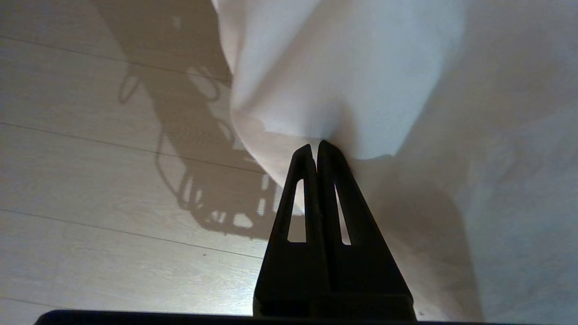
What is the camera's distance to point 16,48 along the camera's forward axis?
65.4 centimetres

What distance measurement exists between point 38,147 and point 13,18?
0.28 meters

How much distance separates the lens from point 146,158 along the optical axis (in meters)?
0.68

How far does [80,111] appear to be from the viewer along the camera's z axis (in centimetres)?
66.8

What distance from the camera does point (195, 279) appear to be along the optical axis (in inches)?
27.55

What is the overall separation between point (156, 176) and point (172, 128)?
11.8 cm

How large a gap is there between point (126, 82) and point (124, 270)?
17.39 inches

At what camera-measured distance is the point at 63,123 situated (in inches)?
26.36

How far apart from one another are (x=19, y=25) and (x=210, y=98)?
44.8 centimetres

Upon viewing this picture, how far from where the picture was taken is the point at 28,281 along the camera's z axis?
27.86 inches

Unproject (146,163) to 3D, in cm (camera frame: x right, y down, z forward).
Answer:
(-33.3, -0.9, 67.9)

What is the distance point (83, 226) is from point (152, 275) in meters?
0.20

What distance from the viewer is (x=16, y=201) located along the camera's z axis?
0.69m

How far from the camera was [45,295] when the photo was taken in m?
0.71

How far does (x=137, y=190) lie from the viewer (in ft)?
2.25

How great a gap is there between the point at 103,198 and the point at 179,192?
17.9cm

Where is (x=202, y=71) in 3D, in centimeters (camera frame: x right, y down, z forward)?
(-19.9, -21.8, 66.5)

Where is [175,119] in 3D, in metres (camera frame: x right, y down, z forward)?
(-0.261, -0.110, 0.672)
